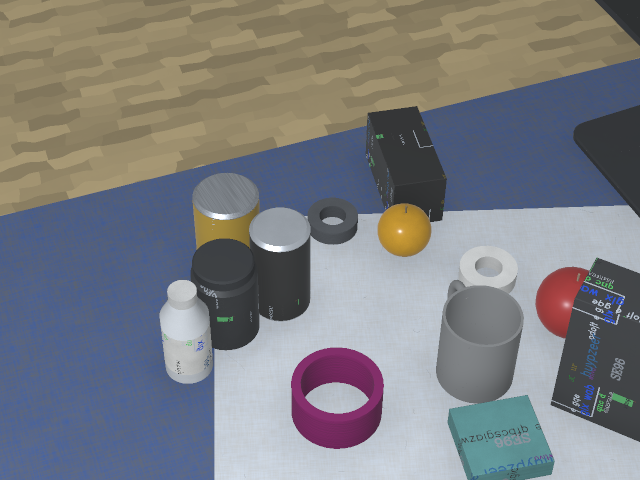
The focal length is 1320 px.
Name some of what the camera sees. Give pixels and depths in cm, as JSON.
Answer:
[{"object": "mug", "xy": [483, 325], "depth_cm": 143.6}]

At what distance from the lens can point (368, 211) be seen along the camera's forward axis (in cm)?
160.4

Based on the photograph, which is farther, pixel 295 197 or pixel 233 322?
pixel 295 197

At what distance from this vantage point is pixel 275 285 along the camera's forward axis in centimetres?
143.4

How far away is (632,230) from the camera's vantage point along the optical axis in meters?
1.586

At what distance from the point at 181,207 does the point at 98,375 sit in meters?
0.267

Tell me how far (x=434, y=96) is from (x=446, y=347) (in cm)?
162.4

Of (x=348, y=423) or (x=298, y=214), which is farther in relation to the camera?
(x=298, y=214)

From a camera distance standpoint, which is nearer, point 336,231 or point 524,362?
point 524,362

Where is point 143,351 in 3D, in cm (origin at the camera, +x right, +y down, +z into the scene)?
(-19.4, 12.2, 145.1)

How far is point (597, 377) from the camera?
1339 mm

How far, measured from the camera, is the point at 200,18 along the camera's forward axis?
10.242 ft

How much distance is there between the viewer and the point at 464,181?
1.642 metres

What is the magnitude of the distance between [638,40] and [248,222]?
55.2 centimetres

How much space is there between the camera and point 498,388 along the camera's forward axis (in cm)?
139.6

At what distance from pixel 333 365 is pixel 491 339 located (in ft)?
0.593

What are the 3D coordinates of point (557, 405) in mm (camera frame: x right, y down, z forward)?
(251, 175, 1400)

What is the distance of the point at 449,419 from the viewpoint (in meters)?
1.377
